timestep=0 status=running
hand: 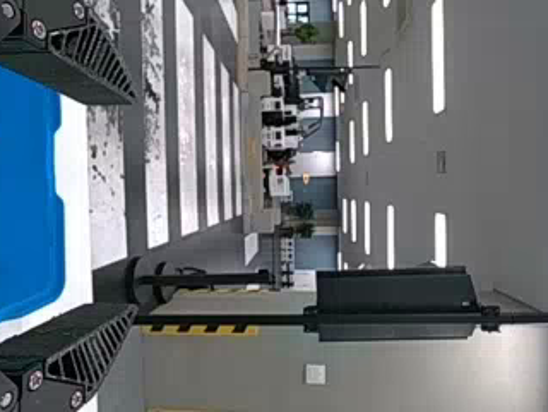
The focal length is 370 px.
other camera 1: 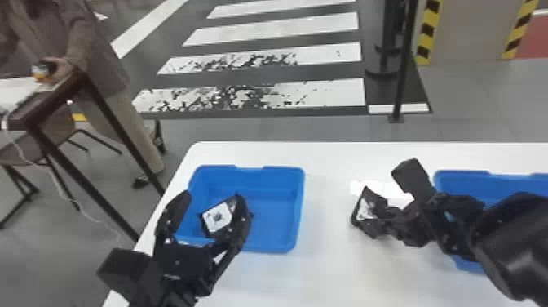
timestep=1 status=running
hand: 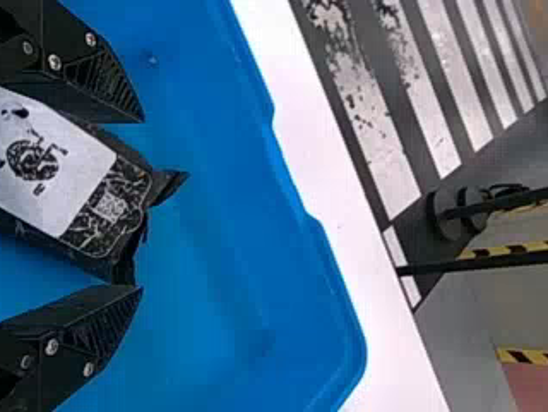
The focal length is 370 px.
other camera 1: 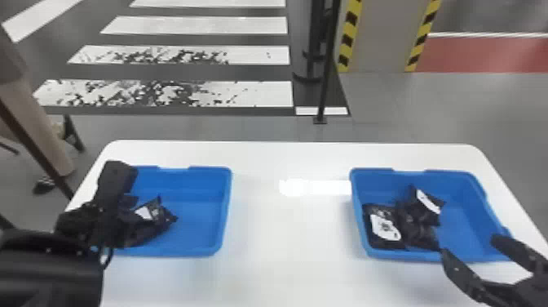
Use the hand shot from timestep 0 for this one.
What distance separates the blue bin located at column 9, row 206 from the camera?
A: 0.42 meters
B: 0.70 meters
A
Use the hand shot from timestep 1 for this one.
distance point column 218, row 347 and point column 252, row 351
0.03 meters
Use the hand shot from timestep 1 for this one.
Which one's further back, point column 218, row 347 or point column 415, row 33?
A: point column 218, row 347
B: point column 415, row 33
B
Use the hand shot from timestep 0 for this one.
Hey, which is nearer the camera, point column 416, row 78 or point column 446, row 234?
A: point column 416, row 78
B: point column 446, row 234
B
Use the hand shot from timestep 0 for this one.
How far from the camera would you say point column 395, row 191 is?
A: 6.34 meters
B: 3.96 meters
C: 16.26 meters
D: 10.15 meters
A
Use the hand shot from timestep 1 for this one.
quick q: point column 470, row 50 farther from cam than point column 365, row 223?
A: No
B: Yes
B
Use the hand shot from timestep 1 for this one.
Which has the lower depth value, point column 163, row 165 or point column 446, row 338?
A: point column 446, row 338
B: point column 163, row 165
B
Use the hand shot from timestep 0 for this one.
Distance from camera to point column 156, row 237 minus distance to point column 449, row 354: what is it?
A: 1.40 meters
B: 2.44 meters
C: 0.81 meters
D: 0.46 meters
D
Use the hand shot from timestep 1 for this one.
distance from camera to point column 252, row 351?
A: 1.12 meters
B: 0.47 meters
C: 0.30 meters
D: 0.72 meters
C
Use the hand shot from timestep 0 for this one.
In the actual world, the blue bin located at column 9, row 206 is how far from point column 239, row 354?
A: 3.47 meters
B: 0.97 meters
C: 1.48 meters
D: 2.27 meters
D
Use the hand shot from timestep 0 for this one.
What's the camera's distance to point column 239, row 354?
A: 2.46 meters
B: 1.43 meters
A
